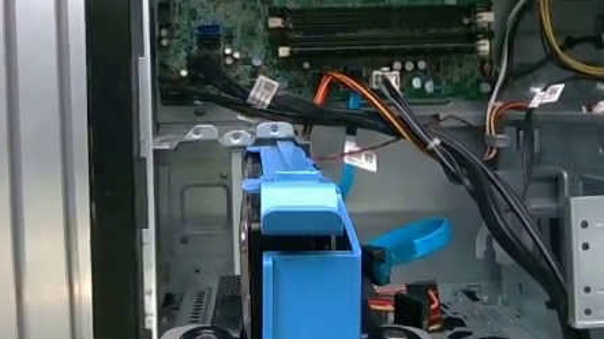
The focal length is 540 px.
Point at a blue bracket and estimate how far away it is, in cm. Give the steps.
Pixel: (311, 287)
Edges: (262, 266), (360, 255)
Apparent size = √((360 − 262)² + (266 − 255)²) = 99 px
True size ≈ 2.1 cm
Depth = focal length × true size ÷ apparent size = 540 × 2.1 ÷ 99 = 11.5 cm
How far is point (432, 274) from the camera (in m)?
0.410
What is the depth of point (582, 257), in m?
0.247
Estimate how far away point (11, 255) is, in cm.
40.5
